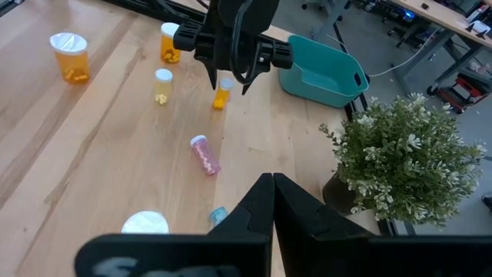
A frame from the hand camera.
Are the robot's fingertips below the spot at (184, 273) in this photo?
no
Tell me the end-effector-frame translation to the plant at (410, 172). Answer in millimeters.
right 176 millimeters, down 78 millimeters, forward 156 millimeters
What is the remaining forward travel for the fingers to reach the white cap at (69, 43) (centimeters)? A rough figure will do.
29 centimeters
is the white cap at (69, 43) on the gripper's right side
no
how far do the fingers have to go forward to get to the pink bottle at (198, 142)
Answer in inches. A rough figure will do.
11 inches
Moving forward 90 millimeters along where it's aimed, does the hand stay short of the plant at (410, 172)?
yes
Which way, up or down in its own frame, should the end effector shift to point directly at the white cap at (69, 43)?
up
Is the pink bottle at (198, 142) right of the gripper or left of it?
left
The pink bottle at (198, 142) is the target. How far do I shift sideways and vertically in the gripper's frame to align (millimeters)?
left 87 millimeters, down 85 millimeters
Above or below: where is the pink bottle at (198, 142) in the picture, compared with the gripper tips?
above
